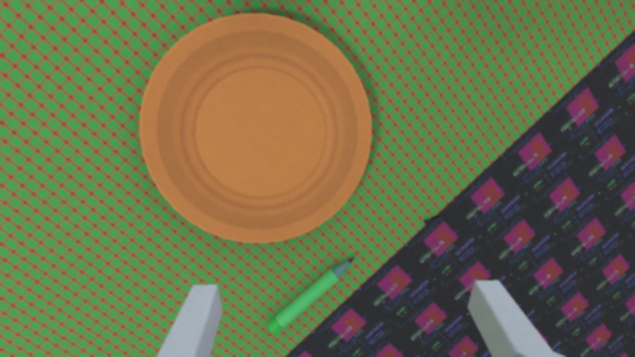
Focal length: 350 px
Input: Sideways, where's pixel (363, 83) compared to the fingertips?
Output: Right: 1.9 inches
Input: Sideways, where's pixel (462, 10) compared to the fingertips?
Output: Right: 6.3 inches
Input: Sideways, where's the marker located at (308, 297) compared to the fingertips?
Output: Left: 0.7 inches
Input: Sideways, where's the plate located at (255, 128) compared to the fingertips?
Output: Left: 2.8 inches
